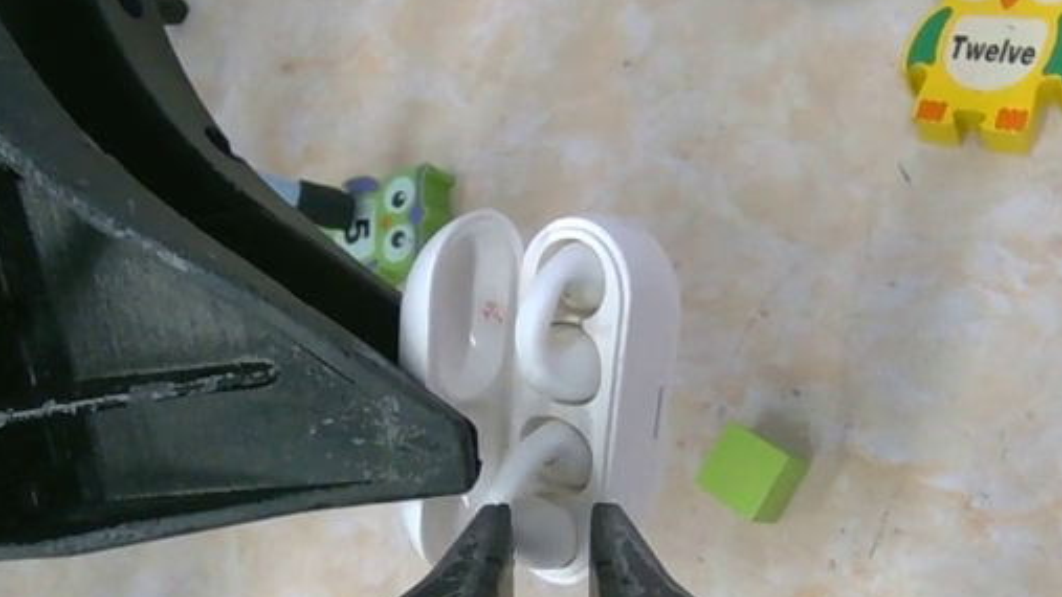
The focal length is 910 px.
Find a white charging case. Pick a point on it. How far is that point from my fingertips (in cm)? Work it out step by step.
Where the fingertips would meet: pixel (552, 523), depth: about 14.9 cm
White charging case: pixel (541, 327), depth: about 15.3 cm
Ahead = object depth - fingertip depth = 15.3 - 14.9 = 0.4 cm
Right of the fingertips: about -0.2 cm
Down from the fingertips: about -3.2 cm
Straight-line distance = sqrt(ahead^2 + right^2 + down^2) = sqrt(0.4^2 + (-0.2)^2 + (-3.2)^2) = 3.2 cm
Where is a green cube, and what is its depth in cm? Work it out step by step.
Position in the image: (750, 474)
Edges: (710, 451), (791, 499)
Apparent size = sqrt((791 - 710)^2 + (499 - 451)^2) = 94 px
True size: about 3.2 cm
Depth = focal length * true size / apparent size = 910 * 3.2 / 94 = 31.0 cm
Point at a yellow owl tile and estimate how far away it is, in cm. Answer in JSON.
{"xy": [998, 47], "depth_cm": 28.8}
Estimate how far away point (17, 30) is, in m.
0.162
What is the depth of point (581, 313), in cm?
15.6
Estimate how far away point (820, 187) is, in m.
0.330
